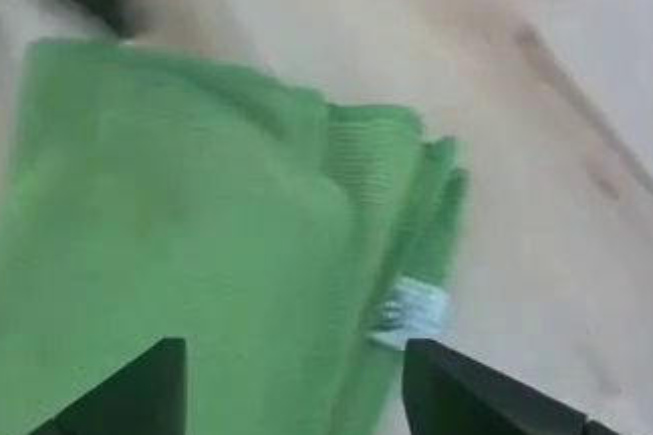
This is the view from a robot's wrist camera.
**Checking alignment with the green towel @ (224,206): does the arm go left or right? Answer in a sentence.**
Relative to my fingers, the green towel @ (224,206) is on my left.

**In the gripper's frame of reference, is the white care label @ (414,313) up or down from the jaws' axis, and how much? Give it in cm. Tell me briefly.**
The gripper should go 2.7 cm down.

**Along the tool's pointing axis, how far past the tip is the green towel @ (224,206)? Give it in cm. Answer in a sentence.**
The along-axis distance from the fingertips to the green towel @ (224,206) works out to 7.2 cm.

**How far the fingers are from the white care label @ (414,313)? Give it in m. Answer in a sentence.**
Measured from the fingertips, the white care label @ (414,313) is 0.087 m away.

